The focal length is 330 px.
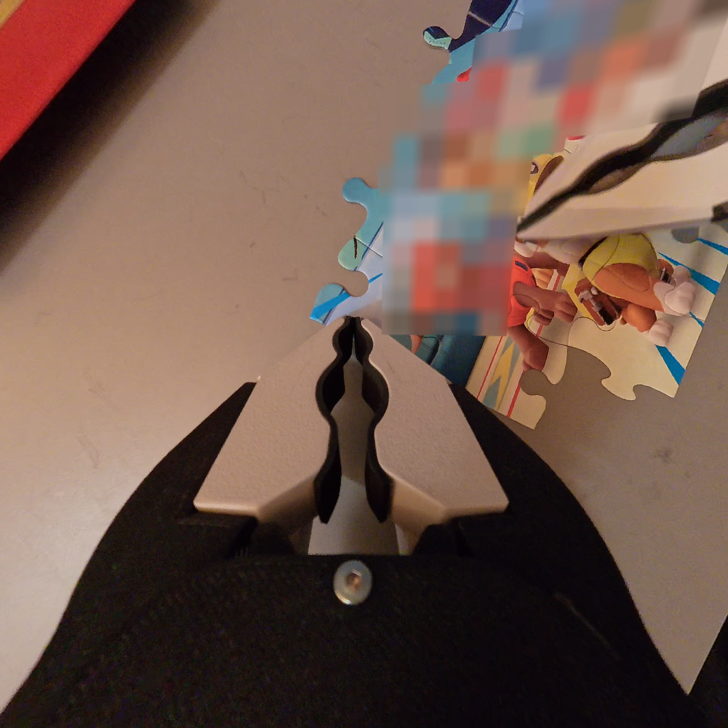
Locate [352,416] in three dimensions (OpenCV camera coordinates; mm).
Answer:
(-6, 24, 152)

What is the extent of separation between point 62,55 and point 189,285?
9.4 cm

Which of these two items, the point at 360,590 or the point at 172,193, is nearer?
the point at 360,590

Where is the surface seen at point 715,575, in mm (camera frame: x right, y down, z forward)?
(167, 101, 160)

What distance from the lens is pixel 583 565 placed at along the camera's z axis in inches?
2.25

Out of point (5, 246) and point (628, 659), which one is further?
point (5, 246)

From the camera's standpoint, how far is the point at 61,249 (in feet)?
0.477

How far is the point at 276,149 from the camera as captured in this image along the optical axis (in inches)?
6.11

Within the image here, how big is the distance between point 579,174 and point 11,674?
308mm

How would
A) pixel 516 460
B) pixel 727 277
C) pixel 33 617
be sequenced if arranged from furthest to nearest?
pixel 727 277
pixel 33 617
pixel 516 460

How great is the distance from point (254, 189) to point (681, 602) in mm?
281

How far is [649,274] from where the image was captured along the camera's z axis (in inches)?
6.53

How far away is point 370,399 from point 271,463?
4.6 centimetres

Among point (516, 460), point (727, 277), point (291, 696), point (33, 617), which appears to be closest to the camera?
point (291, 696)

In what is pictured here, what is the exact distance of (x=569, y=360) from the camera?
0.161m

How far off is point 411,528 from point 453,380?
94 mm

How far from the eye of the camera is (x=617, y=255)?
16.5 centimetres

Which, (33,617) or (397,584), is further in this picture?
(33,617)

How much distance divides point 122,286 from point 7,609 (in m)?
0.144

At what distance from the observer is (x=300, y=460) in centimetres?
7.4

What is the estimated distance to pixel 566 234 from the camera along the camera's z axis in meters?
0.141

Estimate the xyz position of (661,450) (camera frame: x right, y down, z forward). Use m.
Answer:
(0.144, 0.042, 0.162)

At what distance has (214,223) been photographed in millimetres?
151
